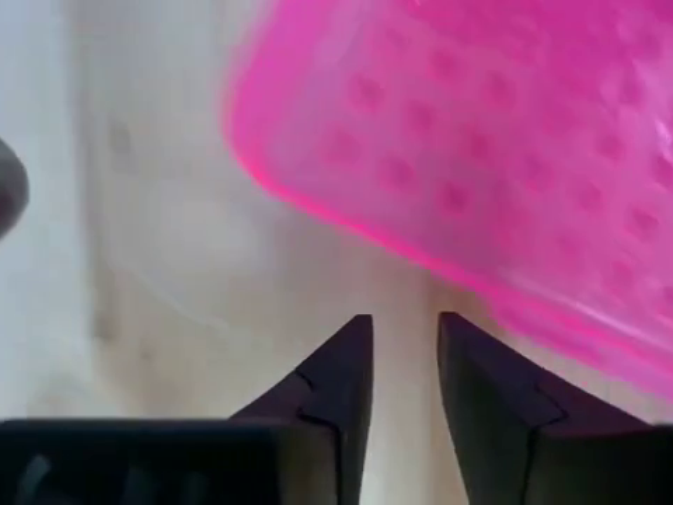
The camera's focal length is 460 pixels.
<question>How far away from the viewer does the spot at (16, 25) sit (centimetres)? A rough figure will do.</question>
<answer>14 centimetres.</answer>
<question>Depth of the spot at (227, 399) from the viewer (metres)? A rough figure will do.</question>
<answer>0.14 metres.</answer>
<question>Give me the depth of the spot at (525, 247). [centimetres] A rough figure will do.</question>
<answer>13 centimetres.</answer>
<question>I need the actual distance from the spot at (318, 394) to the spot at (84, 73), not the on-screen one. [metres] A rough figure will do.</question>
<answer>0.13 metres.</answer>
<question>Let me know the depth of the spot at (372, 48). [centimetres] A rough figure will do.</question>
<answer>13 centimetres.</answer>
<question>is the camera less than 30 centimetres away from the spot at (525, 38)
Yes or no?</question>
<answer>Yes.</answer>
